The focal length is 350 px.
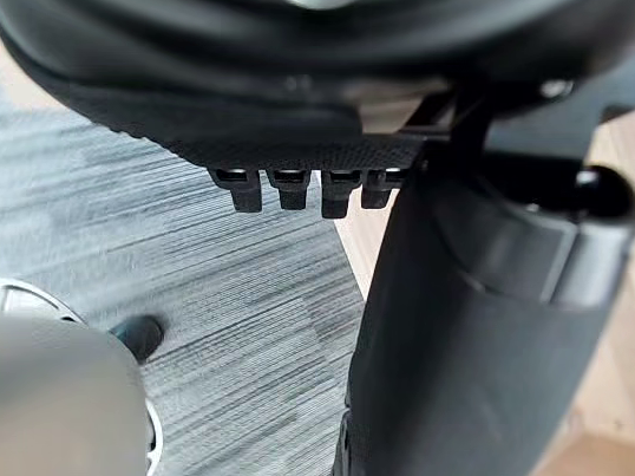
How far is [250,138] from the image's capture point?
0.06m

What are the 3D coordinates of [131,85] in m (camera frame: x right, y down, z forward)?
(-0.025, -0.020, 0.049)

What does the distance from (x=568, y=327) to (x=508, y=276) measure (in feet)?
0.04

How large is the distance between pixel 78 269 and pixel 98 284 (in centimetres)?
3.4

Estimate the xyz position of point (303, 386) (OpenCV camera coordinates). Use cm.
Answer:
(-2.4, 26.5, 60.8)

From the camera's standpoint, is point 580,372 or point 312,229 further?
point 312,229

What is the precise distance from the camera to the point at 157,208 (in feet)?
1.89

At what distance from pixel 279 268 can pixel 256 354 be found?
0.15m

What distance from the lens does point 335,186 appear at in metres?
0.12

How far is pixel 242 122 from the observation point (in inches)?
2.20

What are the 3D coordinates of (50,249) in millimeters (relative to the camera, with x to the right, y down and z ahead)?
(-392, 18, 512)

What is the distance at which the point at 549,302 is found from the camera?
42 mm

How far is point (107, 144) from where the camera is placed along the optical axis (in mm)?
565

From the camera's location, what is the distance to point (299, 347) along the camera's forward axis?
61.7cm

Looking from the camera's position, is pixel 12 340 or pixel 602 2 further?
pixel 12 340

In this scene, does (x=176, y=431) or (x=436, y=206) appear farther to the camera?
(x=176, y=431)

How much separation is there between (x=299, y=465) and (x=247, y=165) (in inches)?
25.27

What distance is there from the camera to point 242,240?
615 millimetres

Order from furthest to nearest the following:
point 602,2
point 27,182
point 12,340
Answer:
point 27,182 > point 12,340 > point 602,2

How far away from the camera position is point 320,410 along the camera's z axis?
0.61 metres

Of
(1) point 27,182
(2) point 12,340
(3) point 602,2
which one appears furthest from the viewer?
(1) point 27,182

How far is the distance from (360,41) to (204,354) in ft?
1.94

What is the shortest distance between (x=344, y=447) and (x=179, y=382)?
1.810ft
